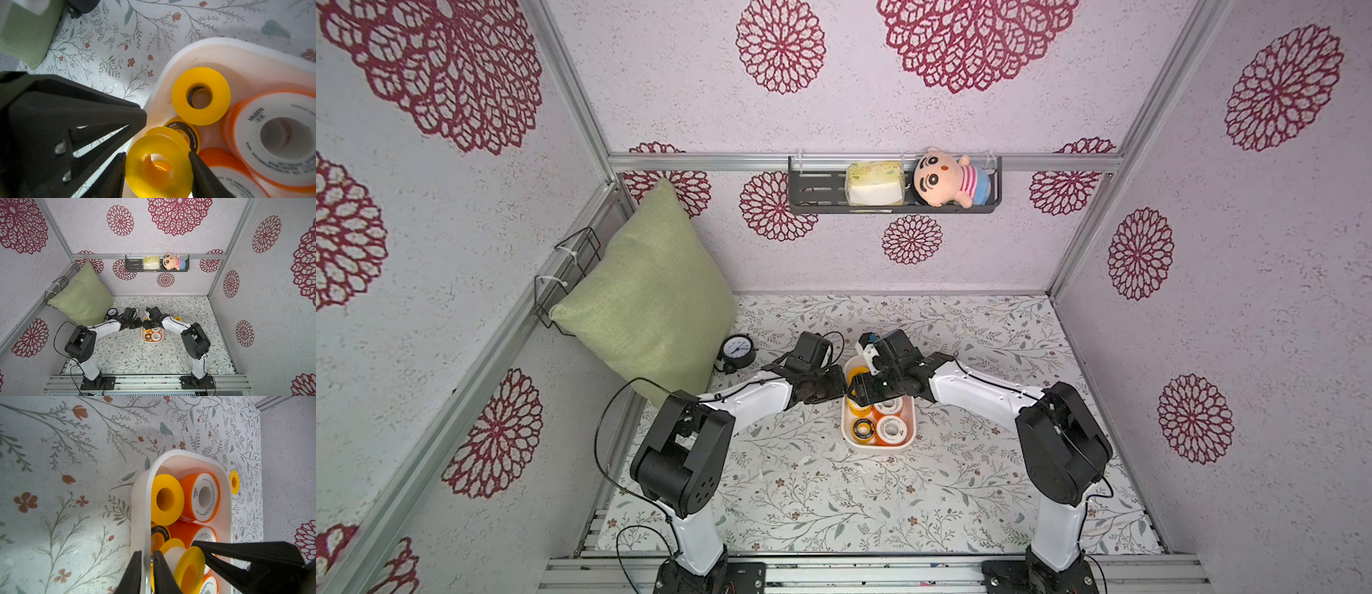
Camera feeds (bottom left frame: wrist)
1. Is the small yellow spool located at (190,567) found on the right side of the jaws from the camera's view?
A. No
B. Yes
B. Yes
